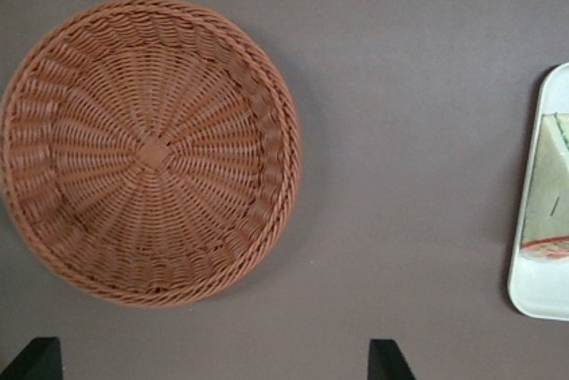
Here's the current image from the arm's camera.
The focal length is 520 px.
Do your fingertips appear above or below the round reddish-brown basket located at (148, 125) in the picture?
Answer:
Below
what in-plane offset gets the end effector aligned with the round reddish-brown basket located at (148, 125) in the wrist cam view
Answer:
Left by 0.096 meters, then up by 0.045 meters
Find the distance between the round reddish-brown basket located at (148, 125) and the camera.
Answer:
0.528 meters
